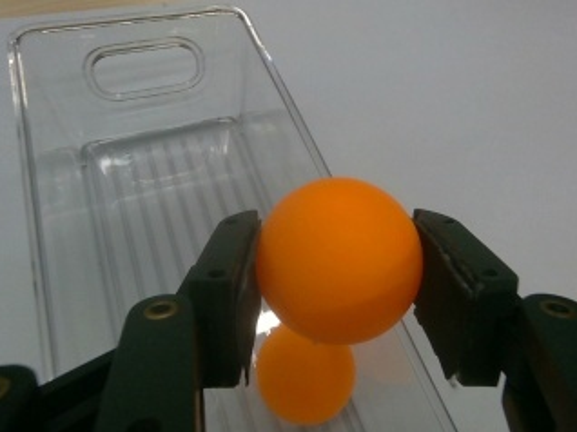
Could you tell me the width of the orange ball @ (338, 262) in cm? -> About 3.6 centimeters across.
